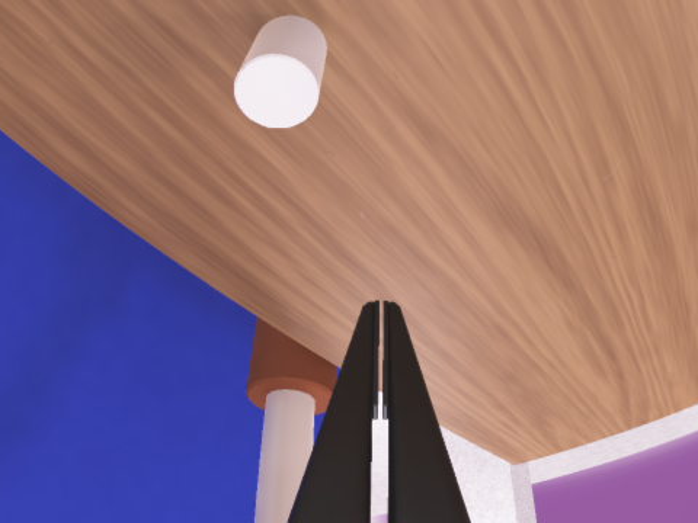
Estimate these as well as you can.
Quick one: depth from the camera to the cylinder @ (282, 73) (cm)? 18.0 cm
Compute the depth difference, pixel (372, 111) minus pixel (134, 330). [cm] -40.7 cm
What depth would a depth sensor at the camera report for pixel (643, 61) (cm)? 20.7 cm
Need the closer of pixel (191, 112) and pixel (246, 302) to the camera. pixel (191, 112)
